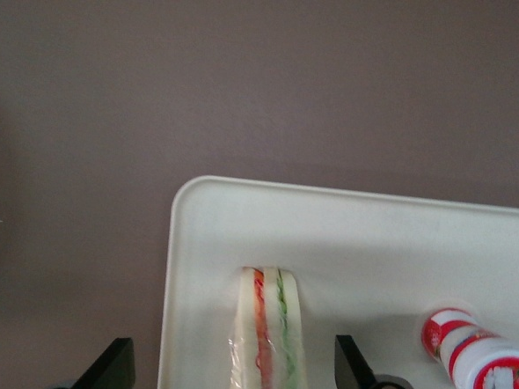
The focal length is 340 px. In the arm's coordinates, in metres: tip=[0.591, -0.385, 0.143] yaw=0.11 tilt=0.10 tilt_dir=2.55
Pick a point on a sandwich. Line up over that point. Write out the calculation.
Sandwich: at (267, 352)
Spot straight below the gripper: (255, 258)
Offset right in the picture ≈ 0.012 m
Offset up in the picture ≈ -0.061 m
Picture right, in the arm's axes = (cos(yaw), sin(yaw)) = (cos(0.11), sin(0.11)) = (0.994, 0.110)
Picture up, in the arm's axes = (-sin(yaw), cos(yaw)) = (-0.110, 0.994)
Move = offset right × picture right + offset up × picture up = 0.012 × (0.994, 0.110) + (-0.061) × (-0.110, 0.994) = (0.019, -0.059) m
Target = tip + move = (0.591, -0.385) + (0.019, -0.059) = (0.610, -0.444) m
Length of the move = √(0.019² + (-0.059)²) = 0.062 m
Already lined up (within 0.02 m)? 0.062 ≥ 0.02, so no
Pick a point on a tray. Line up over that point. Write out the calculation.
Tray: at (369, 229)
Spot straight below the gripper: (255, 258)
Offset right in the picture ≈ 0.099 m
Offset up in the picture ≈ 0.027 m
Picture right, in the arm's axes = (cos(yaw), sin(yaw)) = (cos(0.11), sin(0.11)) = (0.994, 0.110)
Picture up, in the arm's axes = (-sin(yaw), cos(yaw)) = (-0.110, 0.994)
Move = offset right × picture right + offset up × picture up = 0.099 × (0.994, 0.110) + 0.027 × (-0.110, 0.994) = (0.095, 0.038) m
Target = tip + move = (0.591, -0.385) + (0.095, 0.038) = (0.686, -0.347) m
Length of the move = √(0.095² + 0.038²) = 0.102 m
Already lined up (within 0.02 m)? 0.102 ≥ 0.02, so no
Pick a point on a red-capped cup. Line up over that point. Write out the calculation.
Red-capped cup: at (479, 361)
Spot straight below the gripper: (255, 258)
Offset right in the picture ≈ 0.151 m
Offset up in the picture ≈ -0.048 m
Picture right, in the arm's axes = (cos(yaw), sin(yaw)) = (cos(0.11), sin(0.11)) = (0.994, 0.110)
Picture up, in the arm's axes = (-sin(yaw), cos(yaw)) = (-0.110, 0.994)
Move = offset right × picture right + offset up × picture up = 0.151 × (0.994, 0.110) + (-0.048) × (-0.110, 0.994) = (0.155, -0.031) m
Target = tip + move = (0.591, -0.385) + (0.155, -0.031) = (0.746, -0.416) m
Length of the move = √(0.155² + (-0.031)²) = 0.158 m
Already lined up (within 0.02 m)? 0.158 ≥ 0.02, so no
